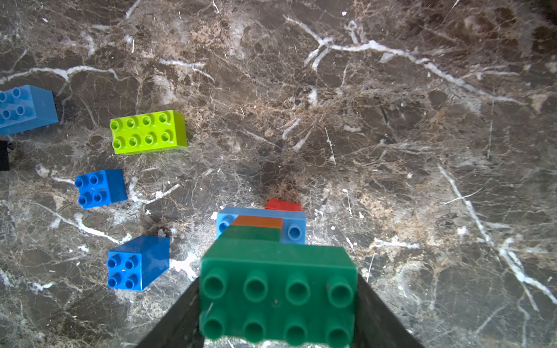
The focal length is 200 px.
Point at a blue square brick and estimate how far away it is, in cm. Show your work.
Position in the image: (138, 261)
Endpoints: (137, 237), (137, 290)
Size in the image = 290 - 237 = 53 px
Actual size ≈ 4.8 cm
Distance = focal length · actual size / size in the image = 200 · 4.8 / 53 = 18.1 cm
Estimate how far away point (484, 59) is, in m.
0.18
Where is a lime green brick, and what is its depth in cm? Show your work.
Position in the image: (151, 132)
Endpoints: (113, 138), (185, 127)
Size in the image = √((185 - 113)² + (138 - 127)²) = 73 px
Actual size ≈ 6.7 cm
Distance = focal length · actual size / size in the image = 200 · 6.7 / 73 = 18.4 cm
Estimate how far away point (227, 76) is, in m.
0.20
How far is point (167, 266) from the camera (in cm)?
20.6
